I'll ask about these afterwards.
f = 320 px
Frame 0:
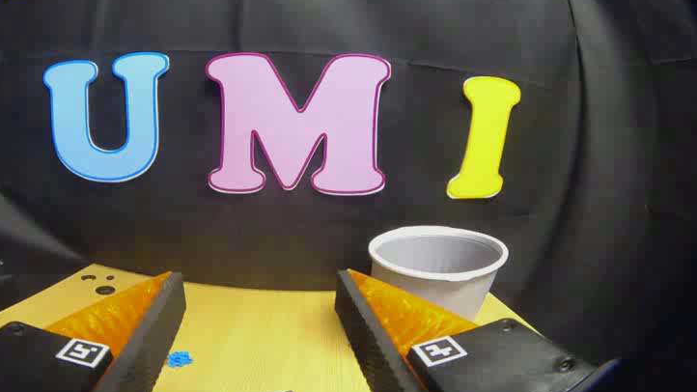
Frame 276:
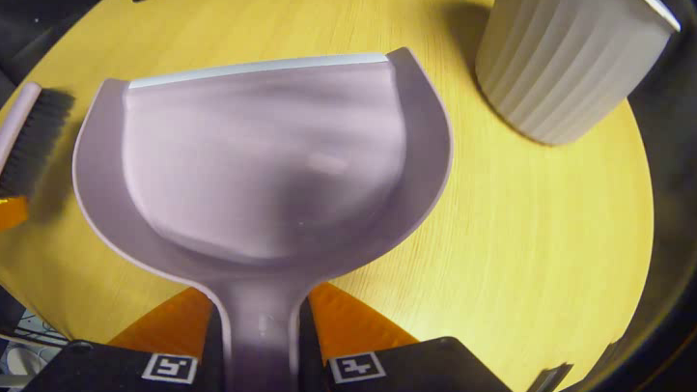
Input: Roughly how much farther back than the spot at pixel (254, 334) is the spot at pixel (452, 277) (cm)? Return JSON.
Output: {"result_cm": 8}
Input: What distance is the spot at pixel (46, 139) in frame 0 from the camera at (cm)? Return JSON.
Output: {"result_cm": 42}
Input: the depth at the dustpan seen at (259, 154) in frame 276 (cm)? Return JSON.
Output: {"result_cm": 17}
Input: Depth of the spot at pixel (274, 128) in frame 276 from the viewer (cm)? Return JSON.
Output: {"result_cm": 17}
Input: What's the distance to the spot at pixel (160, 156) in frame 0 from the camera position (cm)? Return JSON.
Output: {"result_cm": 52}
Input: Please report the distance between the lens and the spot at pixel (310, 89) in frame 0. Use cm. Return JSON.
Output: {"result_cm": 55}
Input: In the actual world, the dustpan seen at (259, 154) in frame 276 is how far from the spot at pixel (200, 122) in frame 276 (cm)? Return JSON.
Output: {"result_cm": 4}
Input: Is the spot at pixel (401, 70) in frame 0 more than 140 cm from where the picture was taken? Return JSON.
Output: {"result": false}
